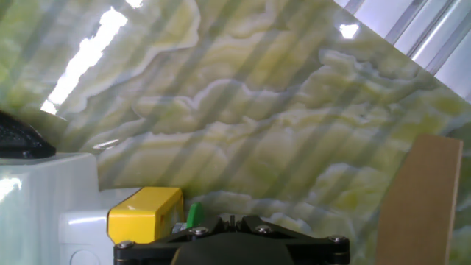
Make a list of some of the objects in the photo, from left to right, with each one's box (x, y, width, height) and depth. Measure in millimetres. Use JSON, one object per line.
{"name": "black plastic object", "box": [0, 111, 56, 48], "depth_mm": 257}
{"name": "yellow box", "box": [107, 187, 77, 57], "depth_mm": 212}
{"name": "green plastic object", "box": [187, 202, 18, 26], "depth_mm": 237}
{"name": "brown cardboard piece", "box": [375, 135, 88, 130], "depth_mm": 222}

